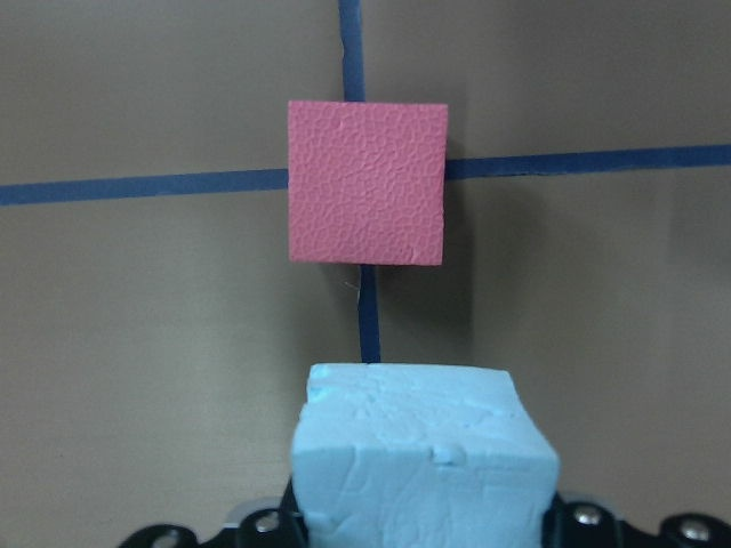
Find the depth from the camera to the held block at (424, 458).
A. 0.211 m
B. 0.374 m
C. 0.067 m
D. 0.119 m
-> D
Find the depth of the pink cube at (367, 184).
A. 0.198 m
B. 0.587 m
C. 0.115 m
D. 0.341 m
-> A
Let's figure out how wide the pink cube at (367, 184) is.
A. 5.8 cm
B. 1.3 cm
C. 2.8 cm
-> A
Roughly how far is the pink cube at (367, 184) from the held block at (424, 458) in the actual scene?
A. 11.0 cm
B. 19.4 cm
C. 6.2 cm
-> A
